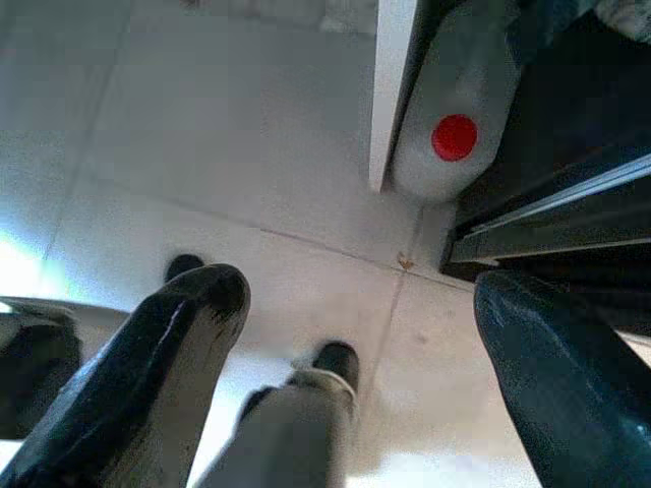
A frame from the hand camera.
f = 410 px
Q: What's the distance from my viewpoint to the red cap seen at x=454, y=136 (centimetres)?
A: 47.4 cm
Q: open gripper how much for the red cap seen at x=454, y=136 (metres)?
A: 0.048 m
